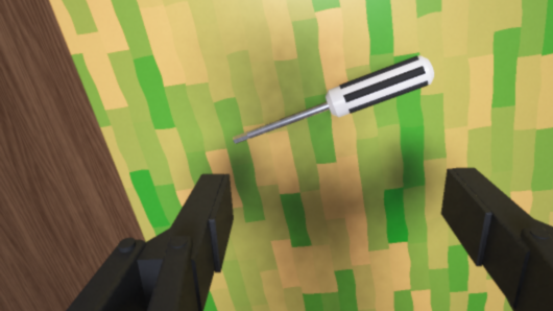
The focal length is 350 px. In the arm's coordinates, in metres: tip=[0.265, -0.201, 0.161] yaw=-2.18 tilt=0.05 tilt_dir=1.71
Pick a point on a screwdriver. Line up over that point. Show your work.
Screwdriver: at (360, 93)
Going straight down, the gripper lands at: (325, 120)
Error right in the image: about 0.018 m
Error up in the image: about 0.025 m
Image right, in the arm's axes = (cos(yaw), sin(yaw)) = (cos(-2.18), sin(-2.18)) = (-0.572, -0.820)
Image up, in the arm's axes = (-sin(yaw), cos(yaw)) = (0.820, -0.572)
Move = error right * image right + error up * image up = 0.018 * (-0.572, -0.820) + 0.025 * (0.820, -0.572) = (0.010, -0.029) m
New position = tip + move = (0.265, -0.201) + (0.010, -0.029) = (0.275, -0.230) m
Length of the move = sqrt(0.010^2 + (-0.029)^2) = 0.031 m
Already lined up (within 0.02 m)? 0.031 >= 0.02, so no
